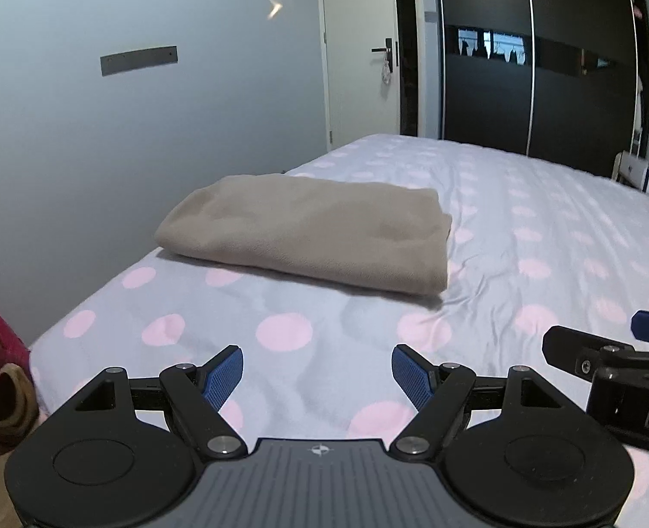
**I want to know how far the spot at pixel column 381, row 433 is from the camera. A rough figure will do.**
Maybe 0.28m.

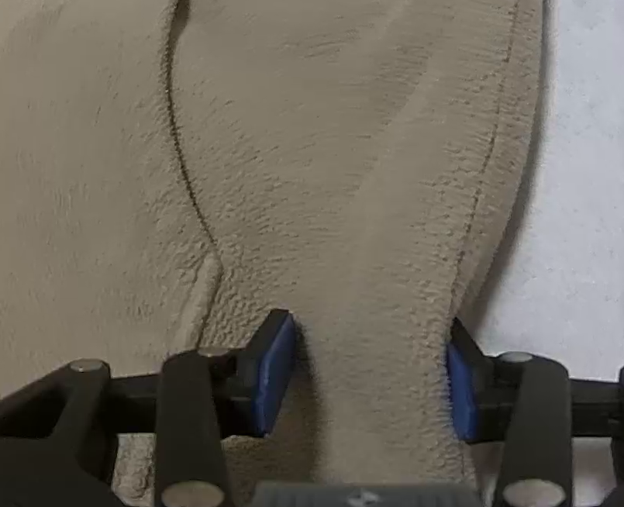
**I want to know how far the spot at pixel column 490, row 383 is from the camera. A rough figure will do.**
Maybe 0.10m.

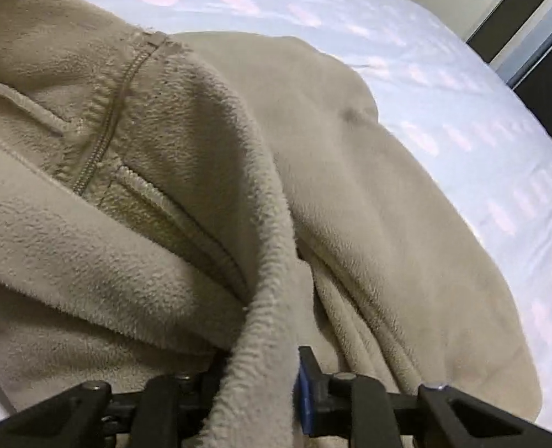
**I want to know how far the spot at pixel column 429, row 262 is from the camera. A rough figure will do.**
Maybe 0.32m.

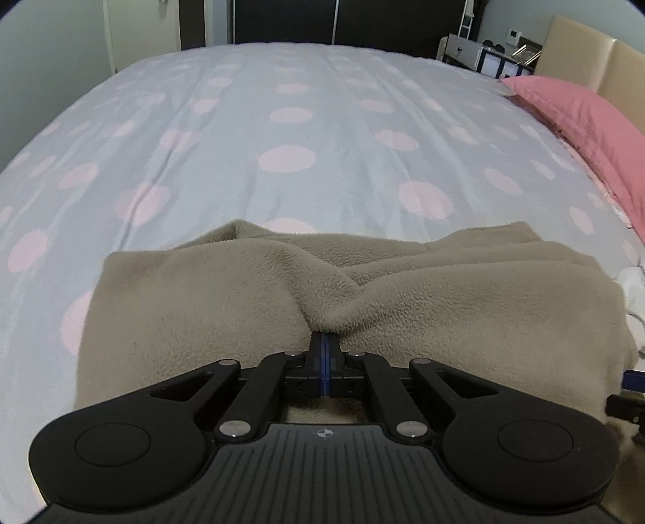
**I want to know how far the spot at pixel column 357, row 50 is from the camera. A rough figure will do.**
Maybe 0.90m.

